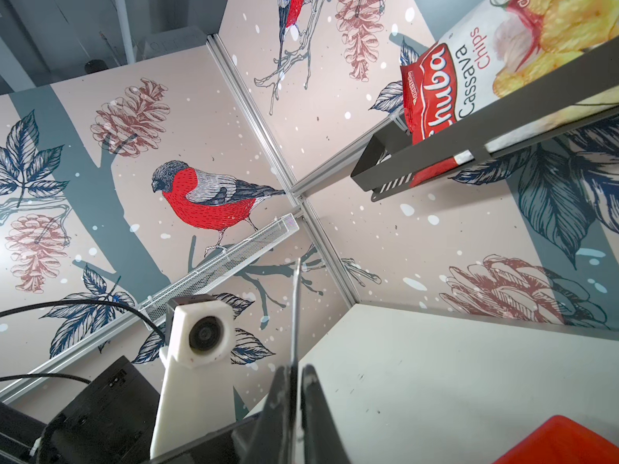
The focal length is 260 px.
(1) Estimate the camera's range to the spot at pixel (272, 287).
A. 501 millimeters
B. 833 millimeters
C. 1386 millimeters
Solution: B
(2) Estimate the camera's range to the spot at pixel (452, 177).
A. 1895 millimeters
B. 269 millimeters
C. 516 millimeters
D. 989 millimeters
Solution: C
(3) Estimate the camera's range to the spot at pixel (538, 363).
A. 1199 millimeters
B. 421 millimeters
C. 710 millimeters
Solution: B
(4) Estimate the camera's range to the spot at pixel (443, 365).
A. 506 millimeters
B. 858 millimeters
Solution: A
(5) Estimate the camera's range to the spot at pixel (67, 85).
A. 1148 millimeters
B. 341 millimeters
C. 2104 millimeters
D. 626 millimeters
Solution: D
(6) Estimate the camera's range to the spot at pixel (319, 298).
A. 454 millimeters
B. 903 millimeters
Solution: B
